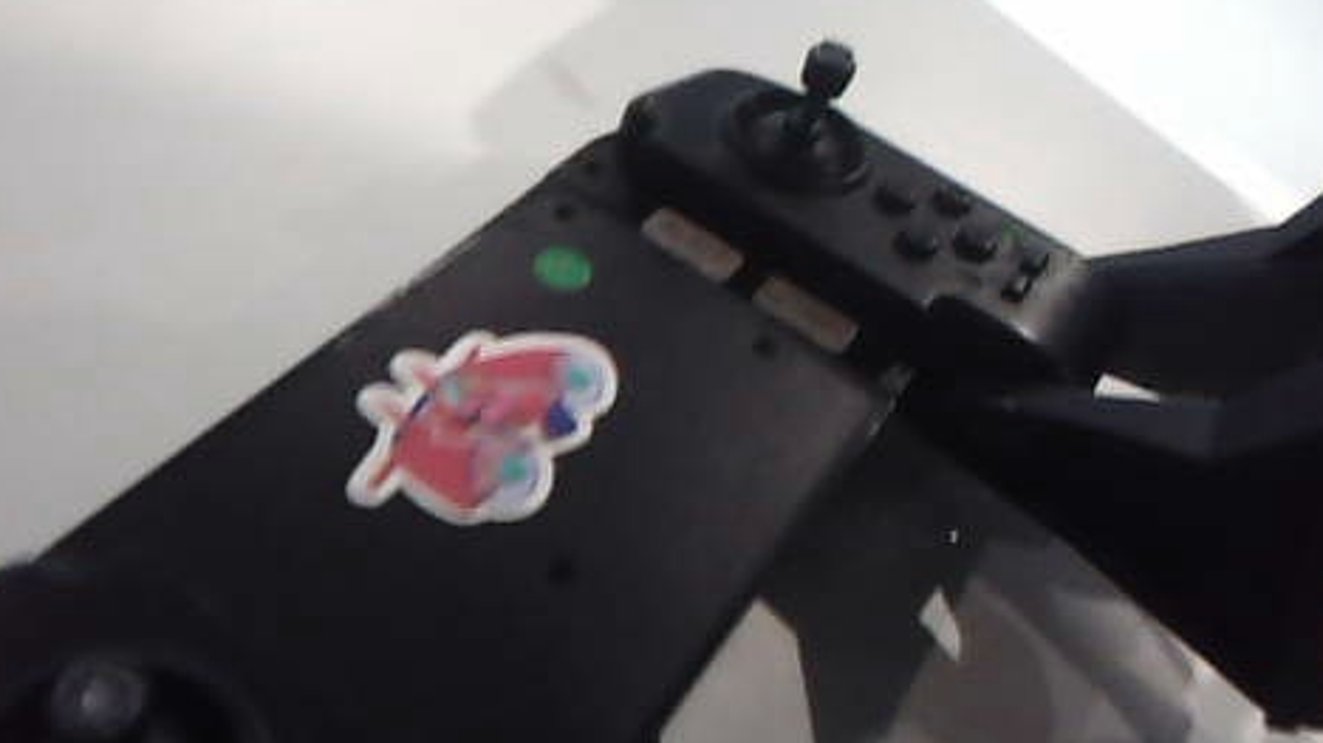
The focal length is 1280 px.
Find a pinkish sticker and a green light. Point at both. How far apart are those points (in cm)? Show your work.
Pinkish sticker: pixel (479, 419), depth: about 21.5 cm
Green light: pixel (561, 266), depth: about 24.3 cm
Offset in the image plane: about 3.2 cm
Depth offset = 24.3 - 21.5 = 2.8 cm
Total distance = sqrt(offset in the image plane^2 + depth offset^2) = sqrt(3.2^2 + 2.8^2) = 4.3 cm
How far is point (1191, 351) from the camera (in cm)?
27.0
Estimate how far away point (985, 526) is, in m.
0.286
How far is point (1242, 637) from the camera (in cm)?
22.3
